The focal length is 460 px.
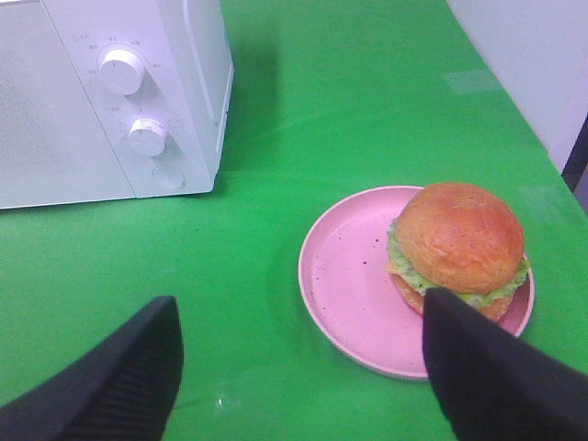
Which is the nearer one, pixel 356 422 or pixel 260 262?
pixel 356 422

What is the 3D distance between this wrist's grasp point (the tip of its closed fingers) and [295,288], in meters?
0.334

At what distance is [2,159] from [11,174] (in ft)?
0.069

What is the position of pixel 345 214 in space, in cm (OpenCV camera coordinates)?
(5.3, 1.1, 47.5)

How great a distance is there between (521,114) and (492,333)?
59.4cm

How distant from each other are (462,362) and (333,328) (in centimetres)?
31.5

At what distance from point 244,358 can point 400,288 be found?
5.86 inches

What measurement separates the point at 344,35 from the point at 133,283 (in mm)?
546

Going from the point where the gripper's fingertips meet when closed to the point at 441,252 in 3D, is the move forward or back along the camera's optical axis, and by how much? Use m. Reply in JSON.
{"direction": "forward", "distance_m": 0.227}

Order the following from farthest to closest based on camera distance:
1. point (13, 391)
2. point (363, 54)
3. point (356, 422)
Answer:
point (363, 54) → point (356, 422) → point (13, 391)

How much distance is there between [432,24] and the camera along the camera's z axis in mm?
794

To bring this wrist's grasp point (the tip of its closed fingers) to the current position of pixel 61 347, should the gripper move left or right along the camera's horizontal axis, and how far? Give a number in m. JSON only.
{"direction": "left", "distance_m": 0.041}

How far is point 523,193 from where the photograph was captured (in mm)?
518

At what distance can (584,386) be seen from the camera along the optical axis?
0.079m

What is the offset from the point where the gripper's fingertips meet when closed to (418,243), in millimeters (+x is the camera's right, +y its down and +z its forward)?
(97, -1, 239)

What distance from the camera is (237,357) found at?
0.407 m

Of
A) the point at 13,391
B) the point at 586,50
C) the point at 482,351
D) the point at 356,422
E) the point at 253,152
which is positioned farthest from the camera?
the point at 253,152

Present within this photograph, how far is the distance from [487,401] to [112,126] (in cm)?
44.9

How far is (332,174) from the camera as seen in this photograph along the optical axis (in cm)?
55.6

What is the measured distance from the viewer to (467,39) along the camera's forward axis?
2.480 ft

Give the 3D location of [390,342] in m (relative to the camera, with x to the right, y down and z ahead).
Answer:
(0.082, 0.119, 0.395)

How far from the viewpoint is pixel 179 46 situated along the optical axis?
1.423ft

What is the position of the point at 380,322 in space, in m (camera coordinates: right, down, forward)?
(0.077, 0.105, 0.409)

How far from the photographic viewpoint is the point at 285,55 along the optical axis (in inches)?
29.64

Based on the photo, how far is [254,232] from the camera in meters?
0.501

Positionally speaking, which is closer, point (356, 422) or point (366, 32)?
point (356, 422)
